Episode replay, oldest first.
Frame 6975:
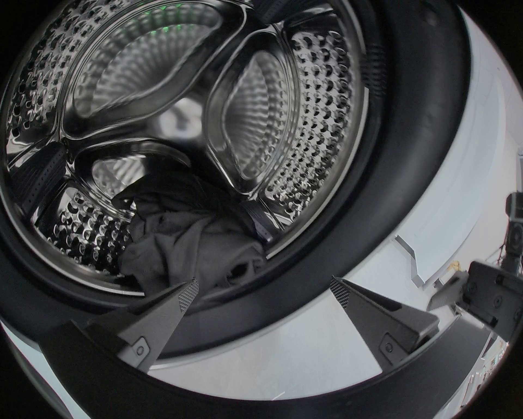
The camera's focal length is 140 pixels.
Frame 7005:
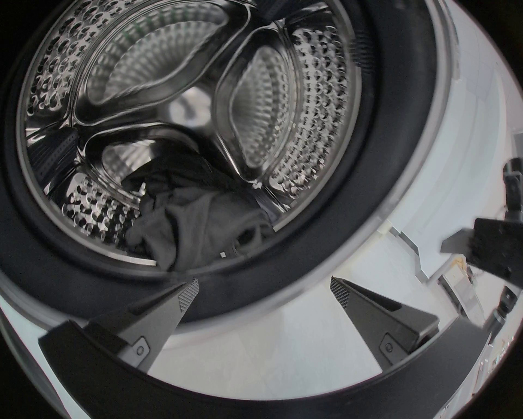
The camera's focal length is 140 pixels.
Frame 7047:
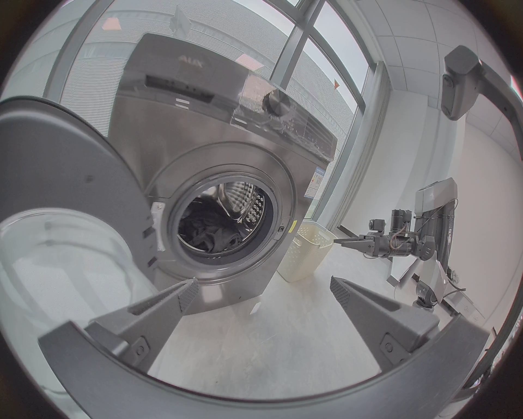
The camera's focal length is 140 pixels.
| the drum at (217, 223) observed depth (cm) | 54 |
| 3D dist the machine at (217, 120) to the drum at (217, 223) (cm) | 39 |
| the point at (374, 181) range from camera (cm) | 194 |
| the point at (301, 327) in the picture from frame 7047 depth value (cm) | 58 |
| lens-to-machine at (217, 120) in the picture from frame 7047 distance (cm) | 22 |
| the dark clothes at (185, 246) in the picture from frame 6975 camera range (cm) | 13 |
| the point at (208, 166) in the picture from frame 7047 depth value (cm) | 27 |
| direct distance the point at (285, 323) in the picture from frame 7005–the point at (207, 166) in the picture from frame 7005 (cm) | 51 |
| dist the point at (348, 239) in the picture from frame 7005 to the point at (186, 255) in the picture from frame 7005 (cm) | 15 |
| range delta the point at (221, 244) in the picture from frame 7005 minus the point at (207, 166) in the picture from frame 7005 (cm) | -8 |
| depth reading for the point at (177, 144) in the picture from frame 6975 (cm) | 21 |
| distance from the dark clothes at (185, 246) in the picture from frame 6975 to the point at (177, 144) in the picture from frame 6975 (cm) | 18 |
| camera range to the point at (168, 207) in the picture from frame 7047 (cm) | 26 |
